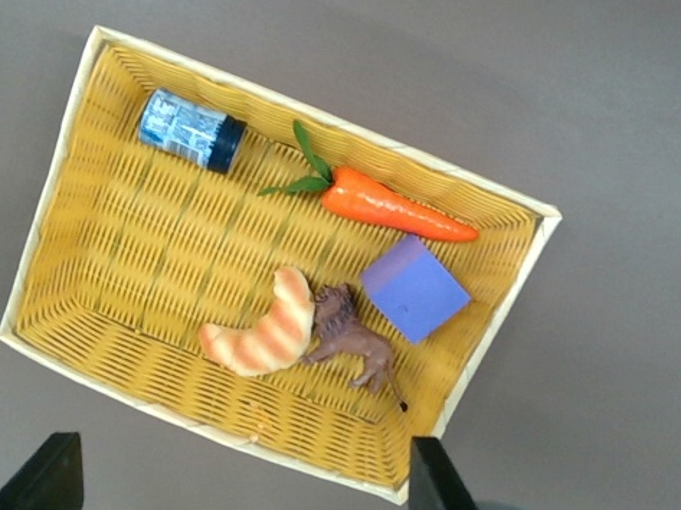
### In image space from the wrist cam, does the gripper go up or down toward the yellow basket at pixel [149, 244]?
up

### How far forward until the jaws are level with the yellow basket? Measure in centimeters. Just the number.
36.0

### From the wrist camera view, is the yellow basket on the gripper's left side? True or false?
True.

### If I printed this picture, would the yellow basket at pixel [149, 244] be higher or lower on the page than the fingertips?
Higher.

